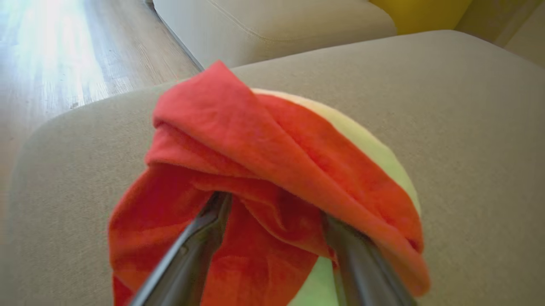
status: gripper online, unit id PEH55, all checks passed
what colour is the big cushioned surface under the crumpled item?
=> it's a greyish beige.
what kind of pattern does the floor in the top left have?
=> wood grain
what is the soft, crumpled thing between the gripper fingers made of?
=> fabric
How far back is pixel [472, 102] relative to pixel [425, 143], as seen by the camera (cm)? Roughly is fine.
=> 7 centimetres.
How far is the seat at [468, 106] from where the picture was taken (cm)? Roughly is fine.
=> 32 centimetres.
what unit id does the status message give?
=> the unit id is PEH55.
